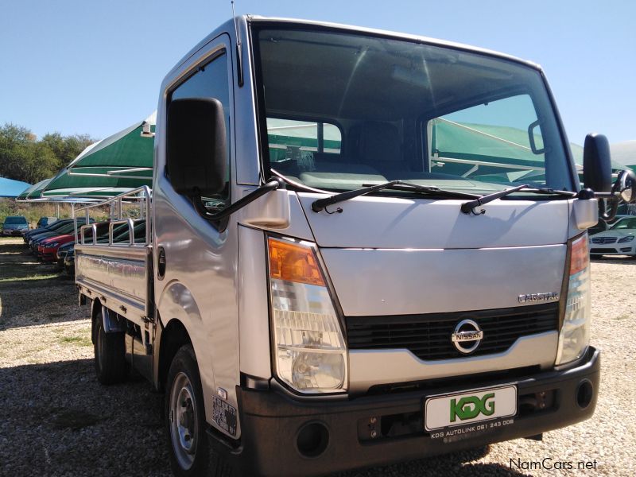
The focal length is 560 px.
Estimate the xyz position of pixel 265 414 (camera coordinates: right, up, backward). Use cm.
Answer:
(-20, -66, -210)

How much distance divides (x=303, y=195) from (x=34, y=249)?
73.3 feet

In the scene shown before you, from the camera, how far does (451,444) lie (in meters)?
2.35

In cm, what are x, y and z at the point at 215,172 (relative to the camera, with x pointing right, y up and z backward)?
(-42, 27, -227)

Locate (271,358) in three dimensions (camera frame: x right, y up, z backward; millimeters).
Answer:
(-181, -468, -2162)

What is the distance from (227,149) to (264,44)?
0.51 metres

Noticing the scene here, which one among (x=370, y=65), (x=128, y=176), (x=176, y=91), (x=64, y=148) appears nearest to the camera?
(x=370, y=65)

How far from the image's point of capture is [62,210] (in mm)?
46375

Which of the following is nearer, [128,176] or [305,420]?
[305,420]

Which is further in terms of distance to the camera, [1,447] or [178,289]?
[1,447]

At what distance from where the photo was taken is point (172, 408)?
3.02m

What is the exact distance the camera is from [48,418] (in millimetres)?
4414

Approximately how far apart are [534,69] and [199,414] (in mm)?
2667

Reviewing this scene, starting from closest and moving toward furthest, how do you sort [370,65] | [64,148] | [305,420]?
1. [305,420]
2. [370,65]
3. [64,148]

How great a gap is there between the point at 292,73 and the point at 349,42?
1.19 ft

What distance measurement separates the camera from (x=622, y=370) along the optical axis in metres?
5.45

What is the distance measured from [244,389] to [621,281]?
12.1 metres

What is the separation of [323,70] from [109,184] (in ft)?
46.7

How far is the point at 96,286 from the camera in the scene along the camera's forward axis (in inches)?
210

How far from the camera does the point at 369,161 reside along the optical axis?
106 inches

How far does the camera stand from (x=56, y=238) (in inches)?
741

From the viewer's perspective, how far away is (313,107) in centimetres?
280

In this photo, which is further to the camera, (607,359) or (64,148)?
(64,148)
